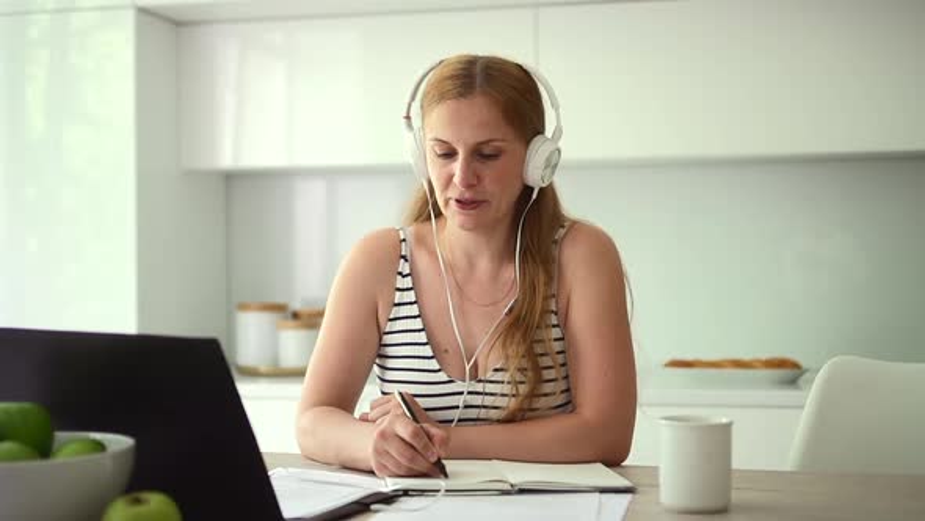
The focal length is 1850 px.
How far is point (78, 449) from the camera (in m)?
1.684
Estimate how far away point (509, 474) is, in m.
2.173
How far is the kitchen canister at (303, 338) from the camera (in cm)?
399.4
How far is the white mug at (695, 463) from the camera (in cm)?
206.6
